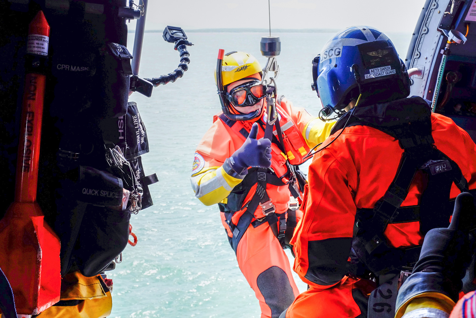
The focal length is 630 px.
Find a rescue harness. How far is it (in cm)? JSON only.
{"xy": [267, 178], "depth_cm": 264.0}
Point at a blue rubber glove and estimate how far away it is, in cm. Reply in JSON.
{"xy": [251, 153], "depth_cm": 246.6}
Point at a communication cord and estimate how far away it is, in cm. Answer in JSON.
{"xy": [336, 136], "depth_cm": 179.5}
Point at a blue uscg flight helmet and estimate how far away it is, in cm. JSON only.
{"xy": [359, 69], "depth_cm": 184.4}
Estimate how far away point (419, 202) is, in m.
1.788
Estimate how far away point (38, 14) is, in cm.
167.0
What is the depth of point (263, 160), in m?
2.477
